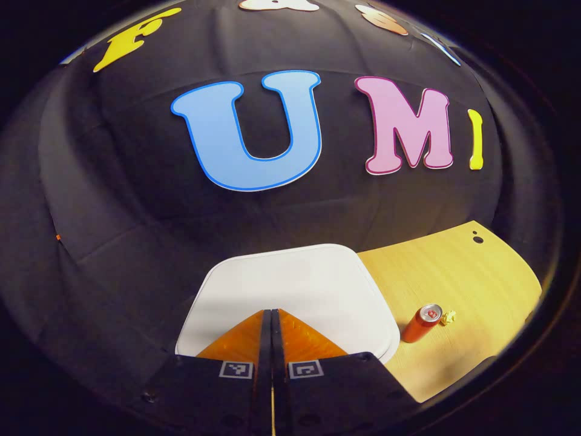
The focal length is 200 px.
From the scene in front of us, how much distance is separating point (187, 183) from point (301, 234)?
0.343 metres

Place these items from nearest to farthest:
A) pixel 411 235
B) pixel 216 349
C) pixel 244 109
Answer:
1. pixel 216 349
2. pixel 244 109
3. pixel 411 235

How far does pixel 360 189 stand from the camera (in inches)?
19.26

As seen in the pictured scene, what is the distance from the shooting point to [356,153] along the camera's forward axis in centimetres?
42.9

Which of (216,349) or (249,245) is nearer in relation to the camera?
(216,349)

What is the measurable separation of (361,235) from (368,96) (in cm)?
45.9

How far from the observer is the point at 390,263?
57.2 centimetres

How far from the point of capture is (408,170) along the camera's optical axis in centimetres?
46.6

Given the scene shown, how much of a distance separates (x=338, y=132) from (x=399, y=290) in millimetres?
503

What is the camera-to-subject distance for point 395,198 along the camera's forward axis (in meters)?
0.517

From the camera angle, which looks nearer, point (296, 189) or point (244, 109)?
point (244, 109)

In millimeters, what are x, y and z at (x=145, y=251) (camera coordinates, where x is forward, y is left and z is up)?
(452, 430, -113)

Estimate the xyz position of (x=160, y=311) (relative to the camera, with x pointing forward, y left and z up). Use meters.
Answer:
(0.470, 0.428, -0.359)

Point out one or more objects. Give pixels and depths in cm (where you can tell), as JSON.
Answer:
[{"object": "can", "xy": [421, 324]}, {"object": "closed bin lid", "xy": [301, 284], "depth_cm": 20.2}]

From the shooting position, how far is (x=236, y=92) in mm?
315

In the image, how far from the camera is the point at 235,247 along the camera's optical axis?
0.541 m

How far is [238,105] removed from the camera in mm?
335

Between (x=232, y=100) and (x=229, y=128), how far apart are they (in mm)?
73
